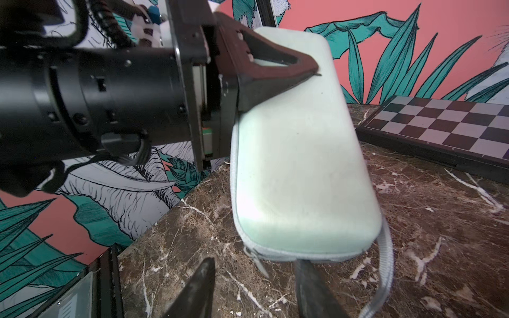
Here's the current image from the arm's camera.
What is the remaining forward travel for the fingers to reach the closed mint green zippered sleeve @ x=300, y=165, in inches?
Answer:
1.0 in.
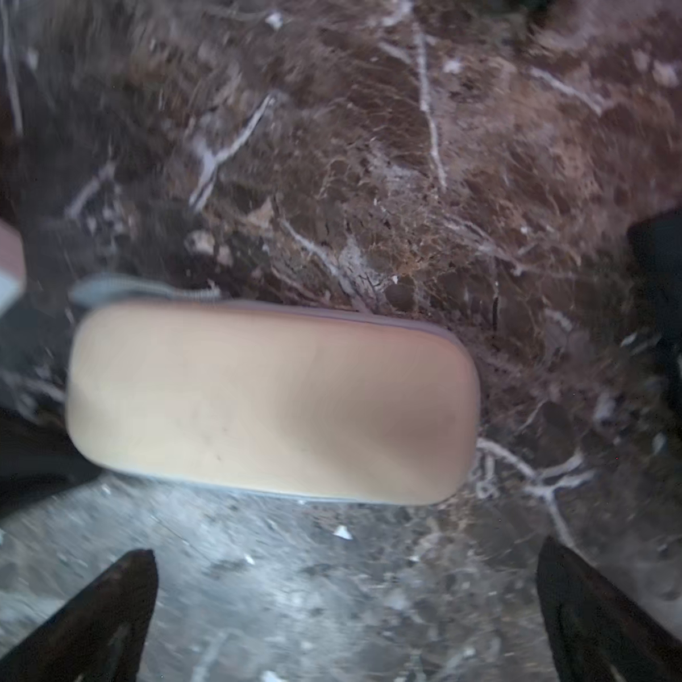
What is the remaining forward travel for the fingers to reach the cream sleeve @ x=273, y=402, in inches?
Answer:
2.7 in.
